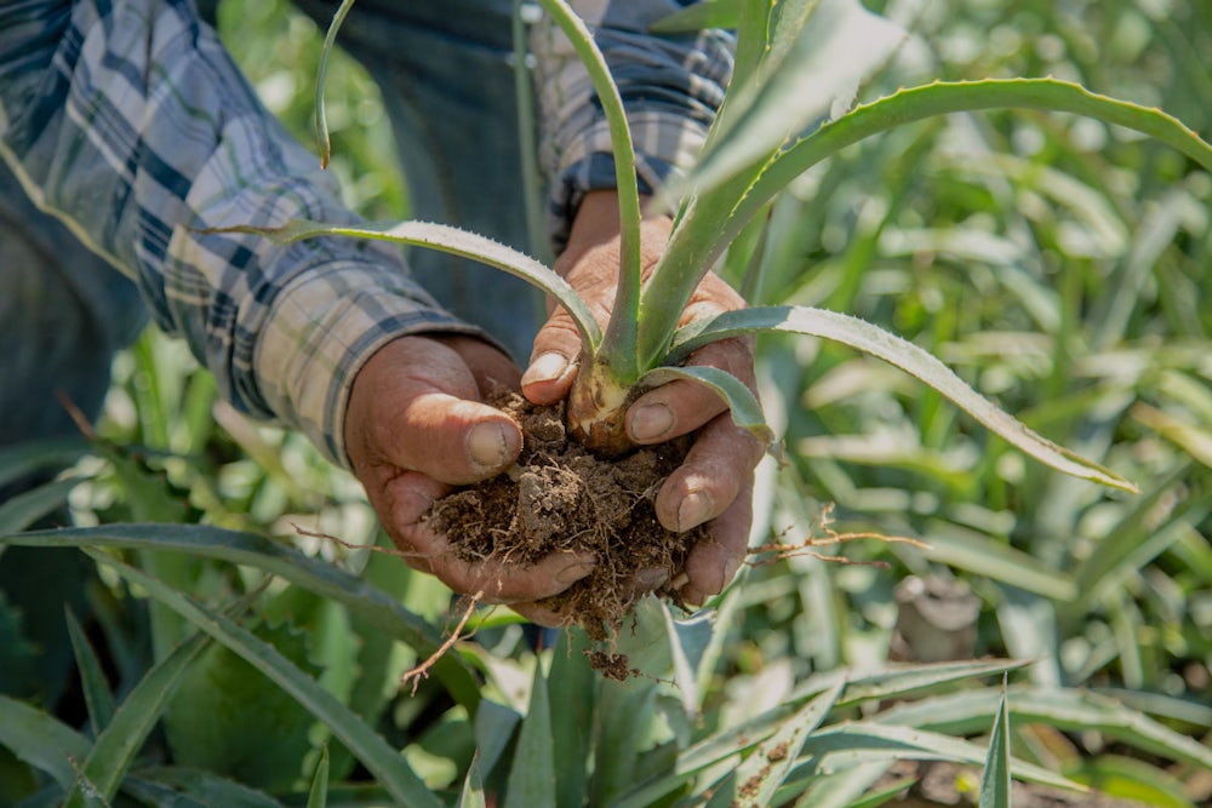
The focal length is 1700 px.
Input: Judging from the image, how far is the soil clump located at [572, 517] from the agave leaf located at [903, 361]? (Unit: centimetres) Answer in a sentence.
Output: From the soil clump located at [572, 517] to the agave leaf located at [903, 361] it is 14.7 cm.
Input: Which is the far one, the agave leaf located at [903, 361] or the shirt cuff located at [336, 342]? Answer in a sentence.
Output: For the agave leaf located at [903, 361] versus the shirt cuff located at [336, 342], the deeper object is the shirt cuff.
